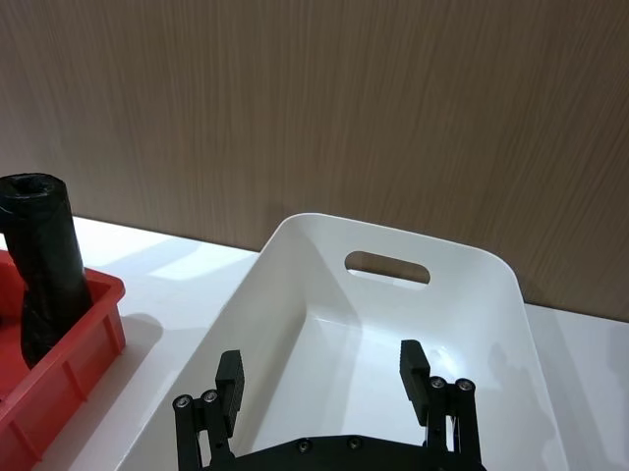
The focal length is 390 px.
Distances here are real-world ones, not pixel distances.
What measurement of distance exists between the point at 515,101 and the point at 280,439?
0.349 metres

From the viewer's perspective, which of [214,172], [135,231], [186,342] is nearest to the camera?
[186,342]

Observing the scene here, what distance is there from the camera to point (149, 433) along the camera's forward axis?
0.185 meters

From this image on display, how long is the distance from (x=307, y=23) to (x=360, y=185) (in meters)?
0.165

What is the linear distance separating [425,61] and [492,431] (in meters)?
0.300

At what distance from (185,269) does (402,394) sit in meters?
0.276

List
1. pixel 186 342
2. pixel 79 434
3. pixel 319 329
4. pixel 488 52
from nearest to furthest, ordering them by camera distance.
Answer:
pixel 79 434, pixel 488 52, pixel 186 342, pixel 319 329

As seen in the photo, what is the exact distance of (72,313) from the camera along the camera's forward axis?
11.70 inches

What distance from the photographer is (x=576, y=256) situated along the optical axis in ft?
1.341

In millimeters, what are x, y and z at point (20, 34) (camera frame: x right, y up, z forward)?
(-305, 210, 400)

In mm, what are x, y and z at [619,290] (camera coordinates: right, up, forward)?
(335, -60, 419)

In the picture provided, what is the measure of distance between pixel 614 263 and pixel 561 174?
4.90 inches

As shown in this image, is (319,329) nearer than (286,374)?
No

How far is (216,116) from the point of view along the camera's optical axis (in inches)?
16.02

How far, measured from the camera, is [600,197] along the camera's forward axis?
0.370 meters

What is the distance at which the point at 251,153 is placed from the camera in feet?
1.387

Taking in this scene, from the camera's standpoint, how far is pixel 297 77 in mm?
368

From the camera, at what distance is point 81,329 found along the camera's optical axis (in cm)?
28.3

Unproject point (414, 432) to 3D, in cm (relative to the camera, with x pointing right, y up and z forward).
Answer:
(8.2, -15.9, 31.2)

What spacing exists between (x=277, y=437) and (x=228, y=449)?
203mm

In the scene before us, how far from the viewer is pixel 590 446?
32.2cm

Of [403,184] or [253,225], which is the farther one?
[253,225]

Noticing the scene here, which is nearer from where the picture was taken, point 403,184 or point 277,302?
point 277,302
